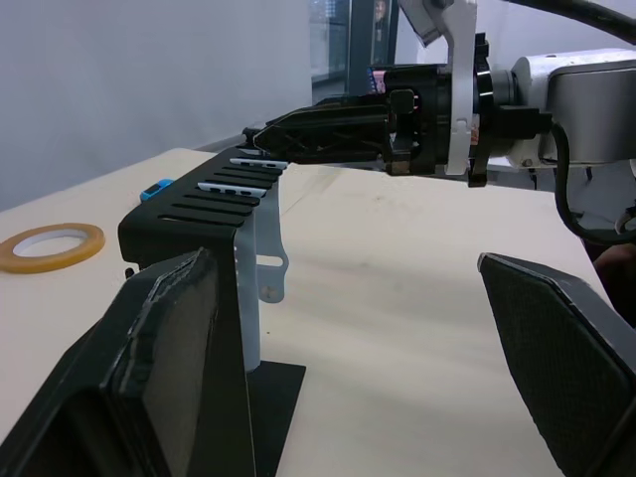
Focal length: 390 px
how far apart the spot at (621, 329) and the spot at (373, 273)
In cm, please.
around 37.1 cm
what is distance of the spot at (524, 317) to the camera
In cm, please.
around 8.0 cm
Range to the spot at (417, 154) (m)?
around 0.211 m
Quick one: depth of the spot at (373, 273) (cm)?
around 43.2 cm
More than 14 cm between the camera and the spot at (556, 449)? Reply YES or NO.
NO
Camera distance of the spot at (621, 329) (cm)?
around 6.2 cm
